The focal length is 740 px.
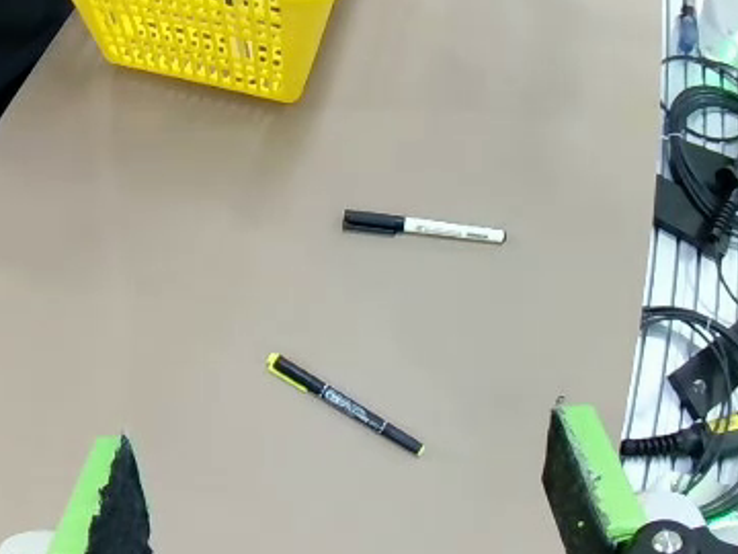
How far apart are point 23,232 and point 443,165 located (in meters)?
0.367

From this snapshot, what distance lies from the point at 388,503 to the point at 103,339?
0.249 m

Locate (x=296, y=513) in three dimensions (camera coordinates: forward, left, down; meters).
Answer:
(0.515, 0.050, 0.171)

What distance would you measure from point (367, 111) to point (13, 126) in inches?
12.84

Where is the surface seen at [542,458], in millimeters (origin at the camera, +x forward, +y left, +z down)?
(554, -135, 140)

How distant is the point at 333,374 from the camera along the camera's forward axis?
0.561 m

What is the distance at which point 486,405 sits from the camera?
56.6 centimetres

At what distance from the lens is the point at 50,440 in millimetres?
510

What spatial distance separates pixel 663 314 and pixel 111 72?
611 millimetres

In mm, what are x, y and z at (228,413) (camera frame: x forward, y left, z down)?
(538, 102, 102)

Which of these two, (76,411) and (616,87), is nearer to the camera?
(76,411)

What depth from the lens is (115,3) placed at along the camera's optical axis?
53.9 cm

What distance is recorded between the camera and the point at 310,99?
659mm

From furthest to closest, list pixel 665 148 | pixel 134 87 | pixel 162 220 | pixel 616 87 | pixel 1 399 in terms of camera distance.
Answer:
pixel 665 148
pixel 616 87
pixel 134 87
pixel 162 220
pixel 1 399

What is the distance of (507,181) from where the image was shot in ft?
2.132

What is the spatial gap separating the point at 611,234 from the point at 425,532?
0.306 m

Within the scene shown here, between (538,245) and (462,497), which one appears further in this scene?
(538,245)

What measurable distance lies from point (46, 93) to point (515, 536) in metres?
0.555

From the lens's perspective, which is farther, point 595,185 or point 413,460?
point 595,185

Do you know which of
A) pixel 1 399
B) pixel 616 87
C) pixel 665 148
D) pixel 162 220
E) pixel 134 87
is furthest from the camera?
pixel 665 148

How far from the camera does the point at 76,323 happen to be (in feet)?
1.800

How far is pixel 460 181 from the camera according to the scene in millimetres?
644

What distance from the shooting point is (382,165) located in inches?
25.19
